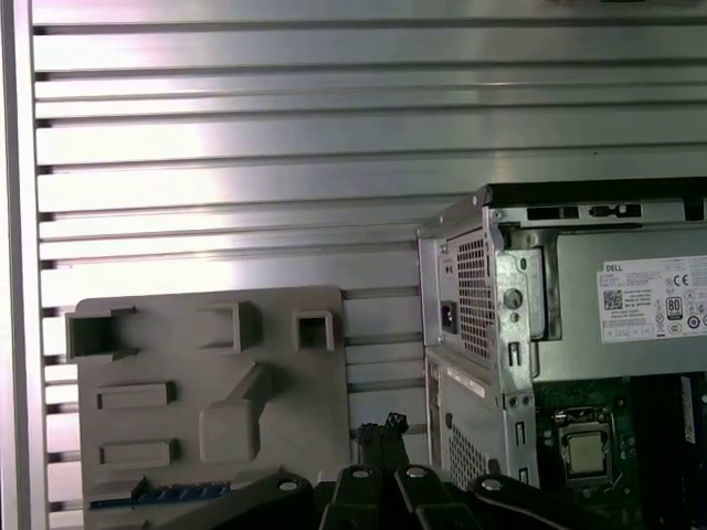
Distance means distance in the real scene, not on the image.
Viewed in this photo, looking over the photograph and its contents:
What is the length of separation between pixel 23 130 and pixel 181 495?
1.073 feet

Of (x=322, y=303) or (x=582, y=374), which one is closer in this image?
(x=582, y=374)

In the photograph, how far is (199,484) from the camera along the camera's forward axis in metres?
0.35

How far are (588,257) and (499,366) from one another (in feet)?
0.25

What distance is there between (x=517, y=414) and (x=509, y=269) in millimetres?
69

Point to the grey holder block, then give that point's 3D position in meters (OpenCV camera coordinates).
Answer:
(276, 430), at (-0.062, 0.132, 0.361)

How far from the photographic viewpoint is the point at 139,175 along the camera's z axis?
1.206ft

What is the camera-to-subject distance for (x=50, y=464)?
0.35m

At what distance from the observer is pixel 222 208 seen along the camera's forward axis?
372 millimetres

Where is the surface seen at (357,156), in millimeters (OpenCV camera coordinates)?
(5, -100, 381)

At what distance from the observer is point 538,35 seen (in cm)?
39.5

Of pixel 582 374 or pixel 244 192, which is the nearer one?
pixel 582 374

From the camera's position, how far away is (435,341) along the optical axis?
0.37m

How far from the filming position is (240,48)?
37.7cm

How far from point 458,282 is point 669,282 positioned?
12.5 cm

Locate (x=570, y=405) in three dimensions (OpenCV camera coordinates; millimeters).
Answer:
(185, 114, 368)

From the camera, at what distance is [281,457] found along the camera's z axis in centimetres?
36.0

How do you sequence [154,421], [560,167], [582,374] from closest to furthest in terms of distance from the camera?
[582,374] < [154,421] < [560,167]
